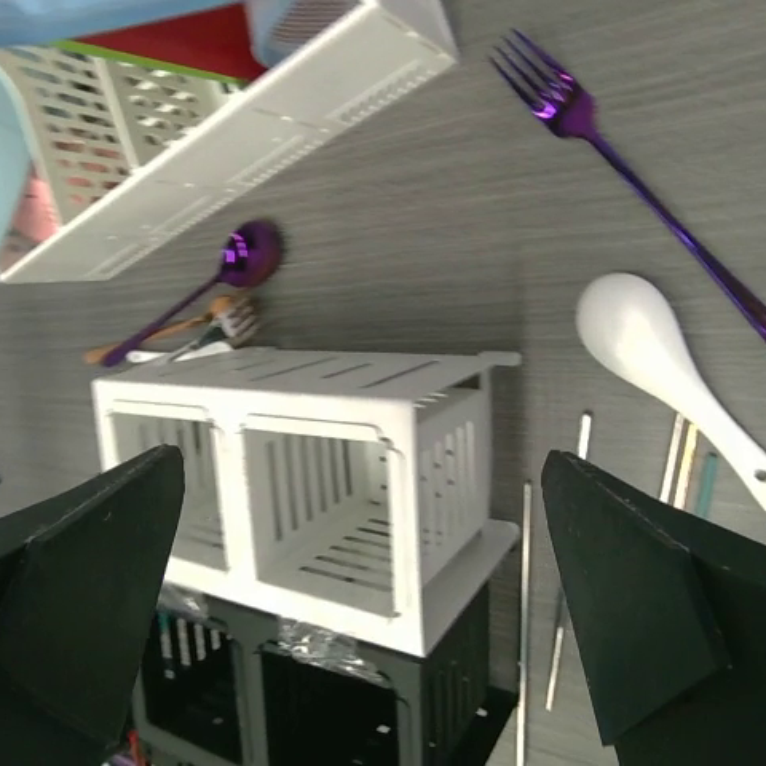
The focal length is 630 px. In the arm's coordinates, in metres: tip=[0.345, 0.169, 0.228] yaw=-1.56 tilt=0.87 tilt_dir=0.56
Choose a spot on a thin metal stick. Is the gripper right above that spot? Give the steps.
Thin metal stick: at (586, 438)
Where the gripper would land: (576, 362)
Error right in the picture ≈ 0.008 m
Error up in the picture ≈ -0.040 m
Picture right, in the arm's axes = (cos(yaw), sin(yaw)) = (cos(-1.56), sin(-1.56)) = (0.011, -1.000)
Picture up, in the arm's axes = (-sin(yaw), cos(yaw)) = (1.000, 0.011)
Move = error right × picture right + error up × picture up = 0.008 × (0.011, -1.000) + (-0.040) × (1.000, 0.011) = (-0.040, -0.008) m
Goal = tip + move = (0.345, 0.169) + (-0.040, -0.008) = (0.305, 0.161) m
Length of the move = √((-0.040)² + (-0.008)²) = 0.041 m
Lined up (within 0.02 m)? 0.041 ≥ 0.02, so no
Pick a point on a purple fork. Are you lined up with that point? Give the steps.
Purple fork: at (551, 94)
Where the gripper would land: (576, 362)
Error right in the picture ≈ -0.018 m
Error up in the picture ≈ 0.132 m
Picture right, in the arm's axes = (cos(yaw), sin(yaw)) = (cos(-1.56), sin(-1.56)) = (0.011, -1.000)
Picture up, in the arm's axes = (-sin(yaw), cos(yaw)) = (1.000, 0.011)
Move = error right × picture right + error up × picture up = -0.018 × (0.011, -1.000) + 0.132 × (1.000, 0.011) = (0.132, 0.019) m
Goal = tip + move = (0.345, 0.169) + (0.132, 0.019) = (0.477, 0.188) m
Length of the move = √(0.132² + 0.019²) = 0.133 m
Lined up (within 0.02 m)? 0.133 ≥ 0.02, so no
